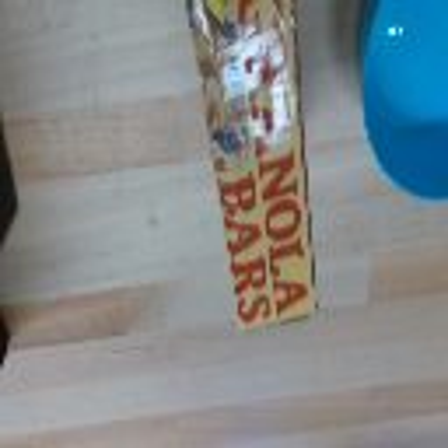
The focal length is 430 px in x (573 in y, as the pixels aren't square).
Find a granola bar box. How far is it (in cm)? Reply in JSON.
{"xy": [264, 159], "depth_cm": 16.4}
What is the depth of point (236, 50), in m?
0.149
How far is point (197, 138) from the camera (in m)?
0.295
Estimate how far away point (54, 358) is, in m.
0.371
